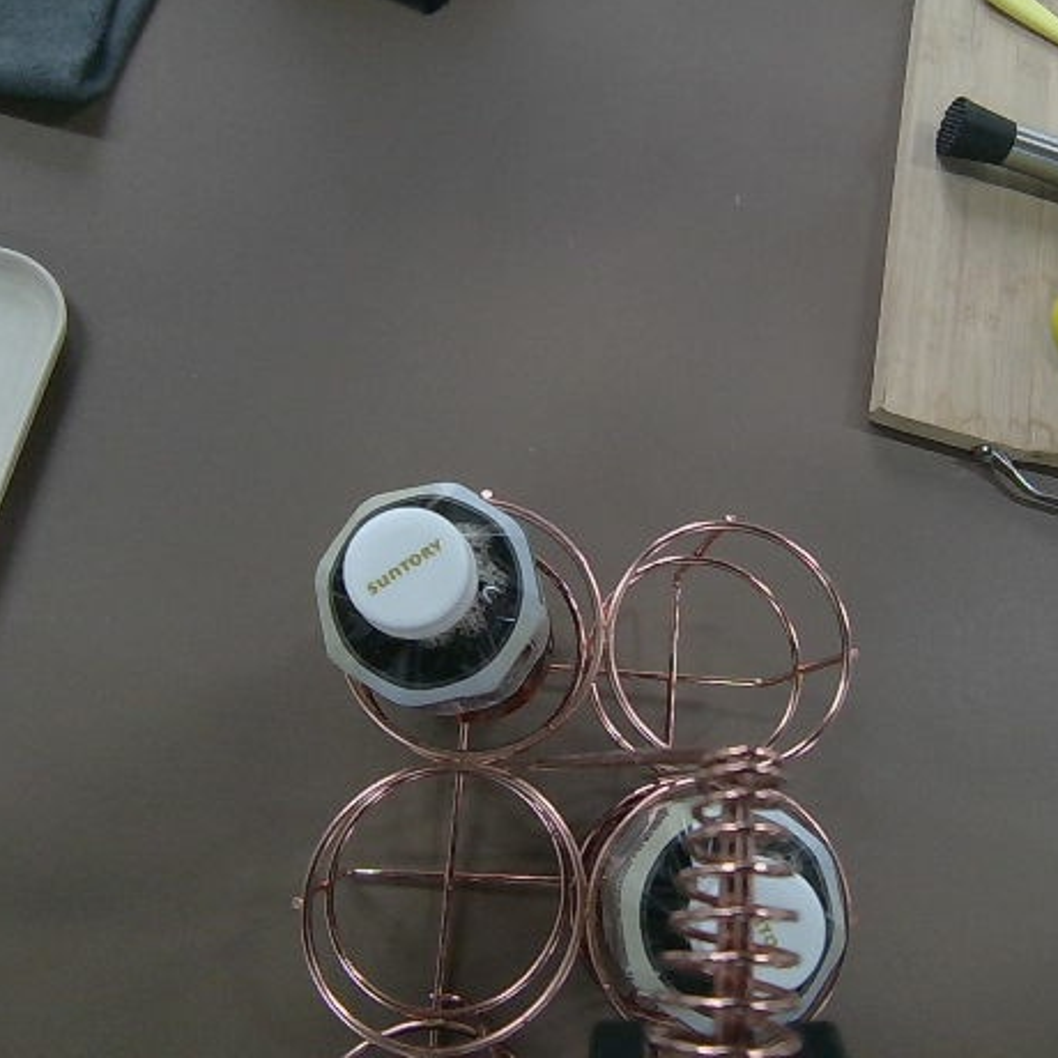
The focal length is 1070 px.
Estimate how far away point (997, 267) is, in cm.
59.8
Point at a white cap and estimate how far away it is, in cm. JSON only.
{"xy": [405, 562], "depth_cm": 29.0}
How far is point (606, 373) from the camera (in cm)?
53.3
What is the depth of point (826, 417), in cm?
55.6
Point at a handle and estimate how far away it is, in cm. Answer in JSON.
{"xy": [990, 454], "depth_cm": 56.3}
